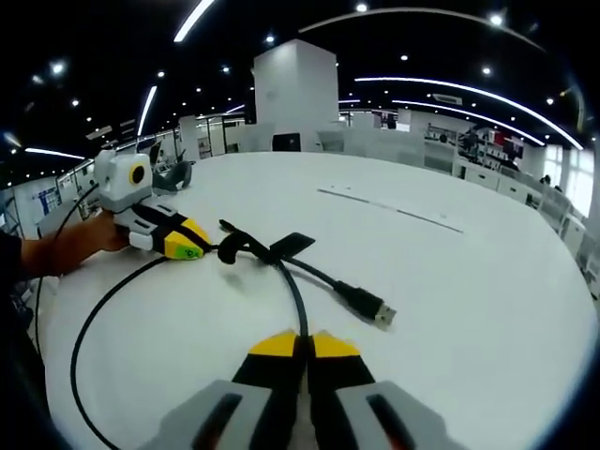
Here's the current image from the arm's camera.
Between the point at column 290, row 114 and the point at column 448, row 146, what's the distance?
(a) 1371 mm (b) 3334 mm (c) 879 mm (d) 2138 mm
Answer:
(d)
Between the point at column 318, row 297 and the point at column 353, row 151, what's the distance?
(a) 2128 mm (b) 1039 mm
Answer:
(b)
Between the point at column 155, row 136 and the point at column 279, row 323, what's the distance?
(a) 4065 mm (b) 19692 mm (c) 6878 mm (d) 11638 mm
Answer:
(c)
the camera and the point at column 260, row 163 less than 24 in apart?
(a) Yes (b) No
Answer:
(b)
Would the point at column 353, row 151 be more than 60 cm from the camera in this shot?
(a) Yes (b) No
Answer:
(a)
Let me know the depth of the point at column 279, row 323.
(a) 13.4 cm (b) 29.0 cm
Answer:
(a)
